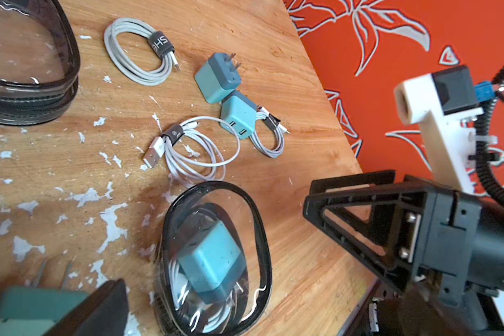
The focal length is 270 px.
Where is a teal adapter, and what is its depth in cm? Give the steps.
Location: (218, 79)
Edge pixels: (201, 91), (233, 63)
Size in the image = √((233 − 201)² + (91 − 63)²) = 43 px
Physical size ≈ 5.0 cm
Depth = focal length × physical size / size in the image = 270 × 5.0 / 43 = 31.4 cm
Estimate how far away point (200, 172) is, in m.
0.282
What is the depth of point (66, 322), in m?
0.071
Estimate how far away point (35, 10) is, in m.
0.215
